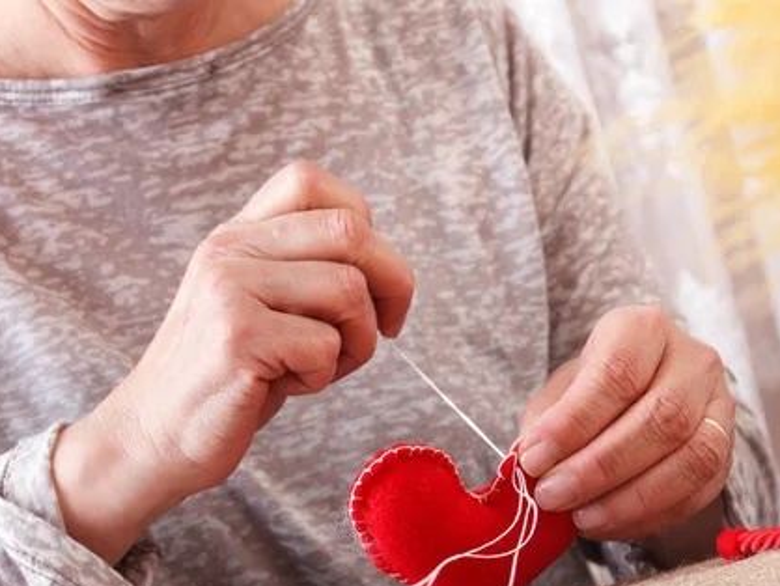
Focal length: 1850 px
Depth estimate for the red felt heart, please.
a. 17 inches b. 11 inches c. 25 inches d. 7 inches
c.
